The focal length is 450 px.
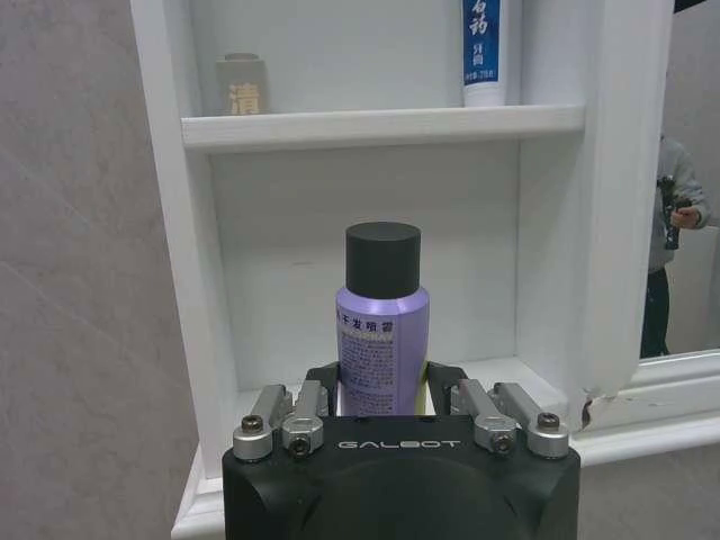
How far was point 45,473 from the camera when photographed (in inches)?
14.53

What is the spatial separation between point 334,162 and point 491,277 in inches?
6.45

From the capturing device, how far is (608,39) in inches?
10.31

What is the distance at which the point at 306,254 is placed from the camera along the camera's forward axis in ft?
1.15

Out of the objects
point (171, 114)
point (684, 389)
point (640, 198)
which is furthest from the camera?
point (684, 389)

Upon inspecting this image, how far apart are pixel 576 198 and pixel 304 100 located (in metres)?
0.20

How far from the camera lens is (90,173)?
0.32 meters

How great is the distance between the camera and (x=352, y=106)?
0.33 metres

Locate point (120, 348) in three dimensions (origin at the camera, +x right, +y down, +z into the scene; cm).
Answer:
(-19.2, 5.8, 35.1)

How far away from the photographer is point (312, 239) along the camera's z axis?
1.140 feet

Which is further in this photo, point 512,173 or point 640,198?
point 512,173

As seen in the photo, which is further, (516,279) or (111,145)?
(516,279)

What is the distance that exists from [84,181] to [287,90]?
0.16 metres

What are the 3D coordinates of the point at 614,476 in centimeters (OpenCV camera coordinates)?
(25.7, 20.5, 44.7)

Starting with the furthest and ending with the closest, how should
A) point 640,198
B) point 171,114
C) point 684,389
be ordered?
point 684,389, point 640,198, point 171,114

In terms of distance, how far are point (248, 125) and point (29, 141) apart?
0.604 ft

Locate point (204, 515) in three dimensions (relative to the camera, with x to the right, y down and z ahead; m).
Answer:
(-0.097, 0.148, 0.270)

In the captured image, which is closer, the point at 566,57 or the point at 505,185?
the point at 566,57

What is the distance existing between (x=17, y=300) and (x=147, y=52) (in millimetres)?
227

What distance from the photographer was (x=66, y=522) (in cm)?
38.5

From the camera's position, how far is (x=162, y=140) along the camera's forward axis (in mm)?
242

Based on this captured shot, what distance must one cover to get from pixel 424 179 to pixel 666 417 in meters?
0.27

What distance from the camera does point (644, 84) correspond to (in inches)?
10.67
